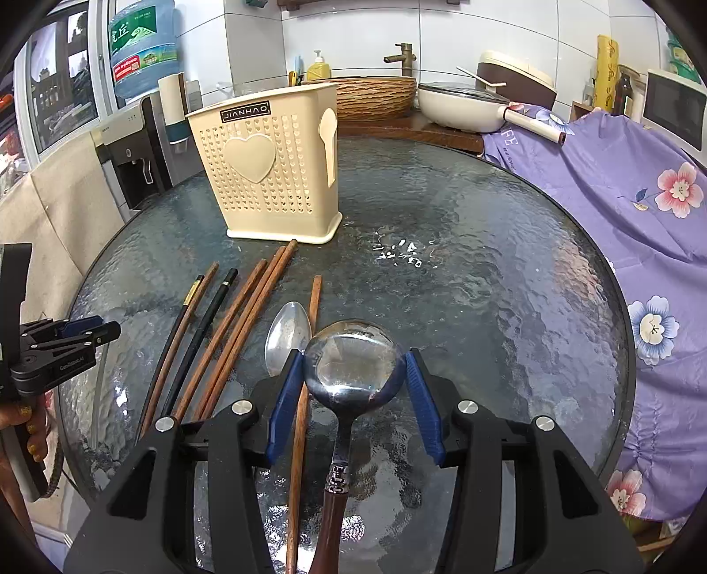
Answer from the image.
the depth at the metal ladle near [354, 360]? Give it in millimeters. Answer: 111
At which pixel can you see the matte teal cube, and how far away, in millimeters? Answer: Matte teal cube not visible
